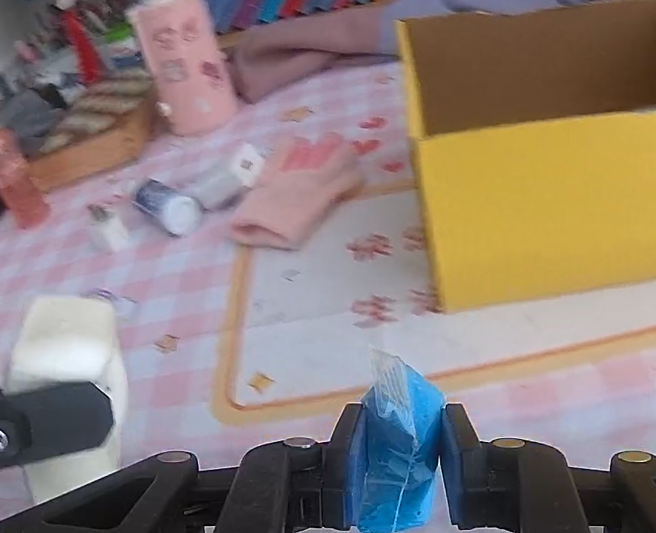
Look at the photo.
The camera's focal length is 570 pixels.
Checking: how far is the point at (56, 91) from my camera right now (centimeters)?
82.6 cm, roughly.
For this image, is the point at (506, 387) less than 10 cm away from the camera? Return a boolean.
false
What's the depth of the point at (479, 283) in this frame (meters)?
About 0.322 m from the camera.
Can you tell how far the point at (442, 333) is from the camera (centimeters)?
Depth: 32.7 cm.
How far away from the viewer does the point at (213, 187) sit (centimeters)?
47.7 cm, roughly.
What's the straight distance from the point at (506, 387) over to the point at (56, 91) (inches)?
About 32.8 in apart.
